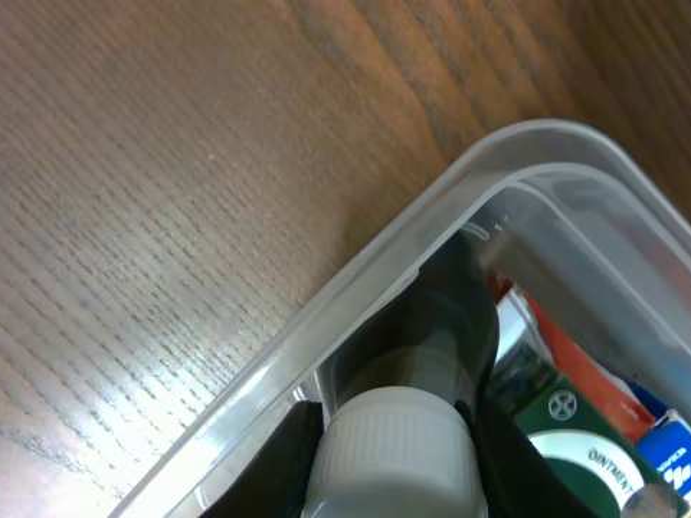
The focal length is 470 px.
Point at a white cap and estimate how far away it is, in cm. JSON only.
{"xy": [396, 466], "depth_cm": 6.9}
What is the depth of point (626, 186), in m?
0.180
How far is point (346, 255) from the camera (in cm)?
18.0
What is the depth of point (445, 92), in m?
0.172
